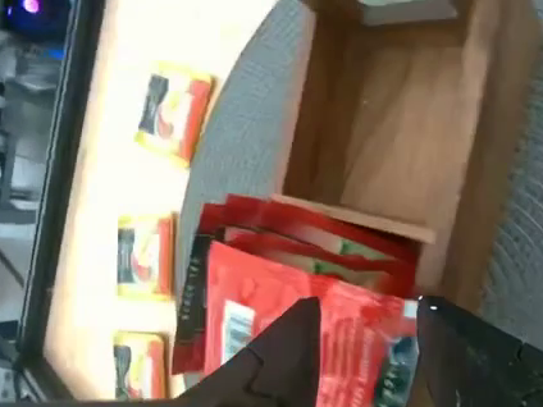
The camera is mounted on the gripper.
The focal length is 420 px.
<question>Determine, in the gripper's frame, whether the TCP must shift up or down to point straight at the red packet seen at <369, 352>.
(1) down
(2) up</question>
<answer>(1)</answer>
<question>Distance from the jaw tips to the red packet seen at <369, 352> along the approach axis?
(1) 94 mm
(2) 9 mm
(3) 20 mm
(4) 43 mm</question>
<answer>(2)</answer>
